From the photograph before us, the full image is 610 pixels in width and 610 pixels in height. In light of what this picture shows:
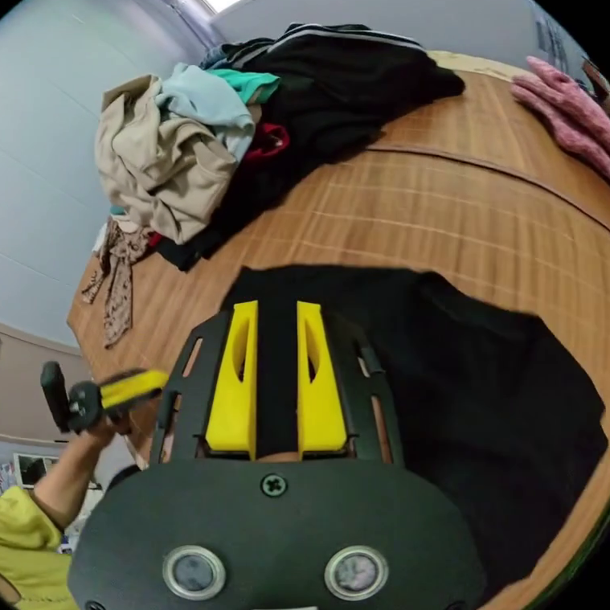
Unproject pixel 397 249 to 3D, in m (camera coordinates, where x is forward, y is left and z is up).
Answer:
(0.326, -0.143, 0.085)

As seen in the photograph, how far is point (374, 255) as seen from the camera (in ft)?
1.103

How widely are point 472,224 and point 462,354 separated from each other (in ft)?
0.676

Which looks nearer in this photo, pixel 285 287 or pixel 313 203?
pixel 285 287

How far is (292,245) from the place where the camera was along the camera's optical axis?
399 millimetres

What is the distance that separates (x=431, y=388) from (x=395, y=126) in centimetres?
54.6

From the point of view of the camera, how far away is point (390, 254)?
32.8 centimetres

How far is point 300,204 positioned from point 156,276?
44.0 cm

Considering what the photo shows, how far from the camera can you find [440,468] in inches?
7.50

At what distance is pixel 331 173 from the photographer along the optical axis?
0.426 meters

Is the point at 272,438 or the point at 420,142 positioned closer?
the point at 272,438

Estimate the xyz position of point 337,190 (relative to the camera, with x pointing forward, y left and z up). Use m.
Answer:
(0.404, -0.068, 0.221)

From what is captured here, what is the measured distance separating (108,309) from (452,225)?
3.202ft

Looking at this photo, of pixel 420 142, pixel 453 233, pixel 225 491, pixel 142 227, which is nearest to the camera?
pixel 225 491

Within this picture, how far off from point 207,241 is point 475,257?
19.97 inches

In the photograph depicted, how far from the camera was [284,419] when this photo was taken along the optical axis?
10.57 inches

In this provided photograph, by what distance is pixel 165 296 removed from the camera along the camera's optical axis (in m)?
0.489

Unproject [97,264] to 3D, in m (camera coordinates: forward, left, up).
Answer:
(0.752, 0.963, 0.207)

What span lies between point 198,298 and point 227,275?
8.5 cm

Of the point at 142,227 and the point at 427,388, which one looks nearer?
the point at 427,388

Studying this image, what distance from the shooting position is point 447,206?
12.38 inches

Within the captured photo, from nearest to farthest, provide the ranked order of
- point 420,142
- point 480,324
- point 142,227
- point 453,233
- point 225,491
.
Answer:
point 225,491 < point 480,324 < point 453,233 < point 420,142 < point 142,227

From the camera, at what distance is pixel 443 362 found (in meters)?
0.243
